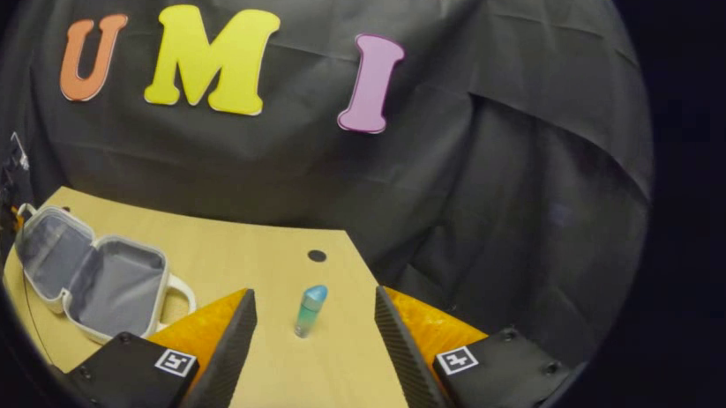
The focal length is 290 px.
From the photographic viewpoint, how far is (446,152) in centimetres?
99.1

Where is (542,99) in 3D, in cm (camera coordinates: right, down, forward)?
(59.6, -36.0, 74.5)

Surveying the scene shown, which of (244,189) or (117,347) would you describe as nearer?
(117,347)

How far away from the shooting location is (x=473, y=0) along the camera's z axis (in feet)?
2.43

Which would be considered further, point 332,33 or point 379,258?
point 379,258

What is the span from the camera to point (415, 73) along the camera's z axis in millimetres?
816

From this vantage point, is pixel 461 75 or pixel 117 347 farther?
pixel 461 75

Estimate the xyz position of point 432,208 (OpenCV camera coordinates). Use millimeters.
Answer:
(276, 20, 1116)

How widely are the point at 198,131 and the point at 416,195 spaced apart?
2.512 ft

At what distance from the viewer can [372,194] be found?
97.8 centimetres

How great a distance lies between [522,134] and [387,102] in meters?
0.48

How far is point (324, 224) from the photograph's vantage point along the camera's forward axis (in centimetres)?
96.9

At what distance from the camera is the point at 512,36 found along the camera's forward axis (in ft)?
2.48

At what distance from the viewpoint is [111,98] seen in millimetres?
506

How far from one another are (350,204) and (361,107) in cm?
36.2

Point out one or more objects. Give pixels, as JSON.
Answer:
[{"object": "blue-capped teal bottle", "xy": [310, 310]}, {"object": "table", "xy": [280, 392]}, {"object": "suitcase", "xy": [94, 278]}]

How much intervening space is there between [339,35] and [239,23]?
0.28 meters

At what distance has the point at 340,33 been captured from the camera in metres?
0.67
